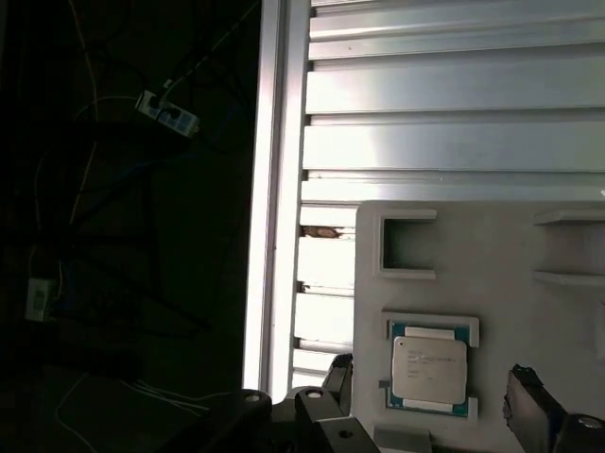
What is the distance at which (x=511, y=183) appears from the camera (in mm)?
236

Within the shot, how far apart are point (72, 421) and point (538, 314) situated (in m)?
1.510

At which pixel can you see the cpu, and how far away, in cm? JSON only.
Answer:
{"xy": [427, 369], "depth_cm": 22.5}

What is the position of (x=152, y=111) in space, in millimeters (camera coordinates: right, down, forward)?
(-480, -396, 1208)

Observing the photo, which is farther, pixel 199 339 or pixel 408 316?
pixel 199 339

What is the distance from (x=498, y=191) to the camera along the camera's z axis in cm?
23.7

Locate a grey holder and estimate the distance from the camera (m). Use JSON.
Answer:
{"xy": [492, 245], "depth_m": 0.232}

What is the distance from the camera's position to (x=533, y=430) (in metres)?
0.117

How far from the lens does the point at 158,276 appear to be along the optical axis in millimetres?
1181

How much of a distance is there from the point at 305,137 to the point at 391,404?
18.8cm

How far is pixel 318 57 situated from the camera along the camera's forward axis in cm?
26.9

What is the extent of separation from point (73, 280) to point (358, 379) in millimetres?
1300

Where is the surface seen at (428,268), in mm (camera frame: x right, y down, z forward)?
(82, 23, 241)

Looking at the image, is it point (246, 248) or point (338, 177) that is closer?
point (338, 177)

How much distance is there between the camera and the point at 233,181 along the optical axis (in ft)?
3.716

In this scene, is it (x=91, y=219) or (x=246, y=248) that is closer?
(x=246, y=248)

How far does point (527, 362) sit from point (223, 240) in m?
0.982

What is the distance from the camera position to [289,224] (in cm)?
27.0

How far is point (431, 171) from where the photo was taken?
9.76 inches
